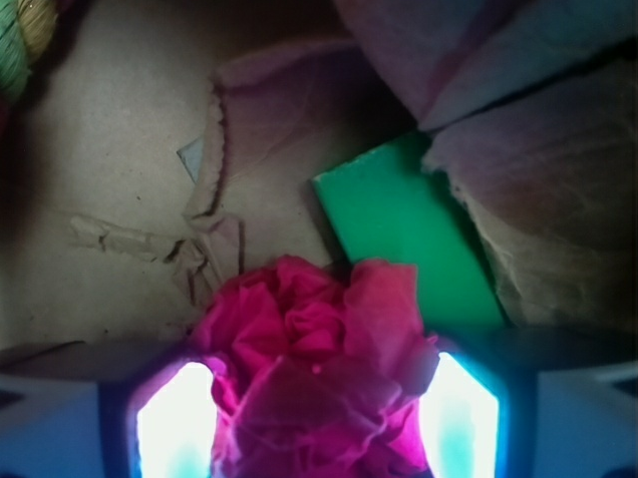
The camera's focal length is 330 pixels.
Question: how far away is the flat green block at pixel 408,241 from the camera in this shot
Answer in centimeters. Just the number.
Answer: 7

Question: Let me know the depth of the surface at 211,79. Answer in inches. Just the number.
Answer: 3

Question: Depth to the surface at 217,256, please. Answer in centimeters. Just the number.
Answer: 7

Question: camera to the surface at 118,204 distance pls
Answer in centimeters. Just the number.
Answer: 7

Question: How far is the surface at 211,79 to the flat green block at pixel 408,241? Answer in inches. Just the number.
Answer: 2

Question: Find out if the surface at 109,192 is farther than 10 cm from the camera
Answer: no

